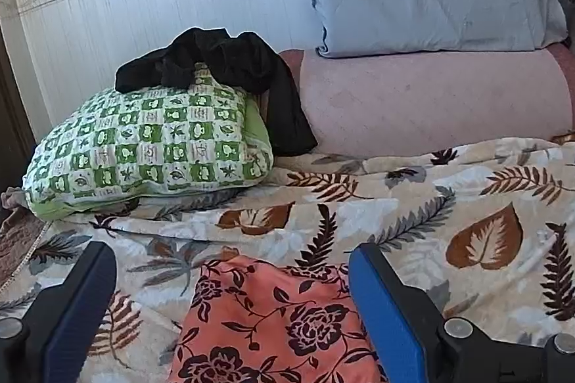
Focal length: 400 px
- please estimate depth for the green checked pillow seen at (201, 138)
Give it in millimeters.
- 750 mm.
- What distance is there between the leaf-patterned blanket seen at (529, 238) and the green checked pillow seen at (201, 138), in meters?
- 0.61 m.
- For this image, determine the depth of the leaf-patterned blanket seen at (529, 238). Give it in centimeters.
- 49 cm.
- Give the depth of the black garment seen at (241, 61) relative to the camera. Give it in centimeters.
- 87 cm.
